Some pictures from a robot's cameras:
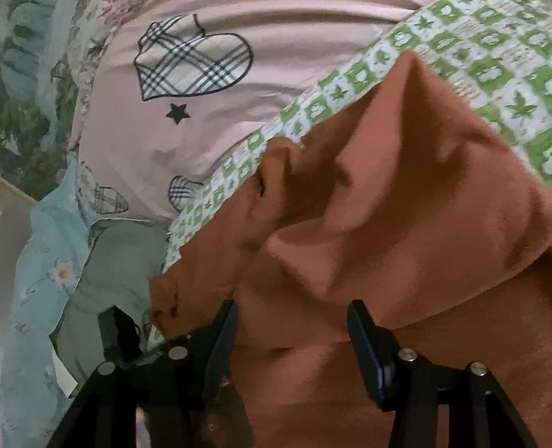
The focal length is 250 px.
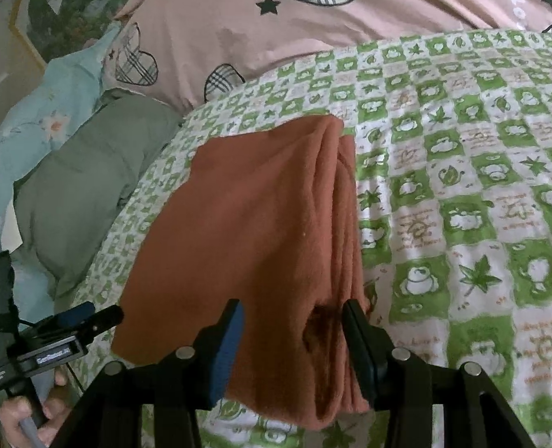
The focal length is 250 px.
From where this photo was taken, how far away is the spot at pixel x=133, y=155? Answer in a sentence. The spot at pixel x=133, y=155 appears at a camera distance of 54 cm.
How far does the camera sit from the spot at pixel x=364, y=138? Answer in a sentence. The spot at pixel x=364, y=138 appears at a camera distance of 27 cm.
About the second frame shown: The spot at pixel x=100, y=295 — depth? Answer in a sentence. Looking through the camera, the spot at pixel x=100, y=295 is about 35 cm away.
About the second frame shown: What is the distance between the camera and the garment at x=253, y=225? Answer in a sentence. The depth of the garment at x=253, y=225 is 19 cm.
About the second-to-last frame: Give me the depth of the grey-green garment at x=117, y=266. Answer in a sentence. Seen from the camera, the grey-green garment at x=117, y=266 lies at a depth of 60 cm.
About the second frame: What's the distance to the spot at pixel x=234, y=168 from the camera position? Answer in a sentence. The picture puts the spot at pixel x=234, y=168 at a depth of 27 cm.
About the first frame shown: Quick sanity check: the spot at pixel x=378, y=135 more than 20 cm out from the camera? no
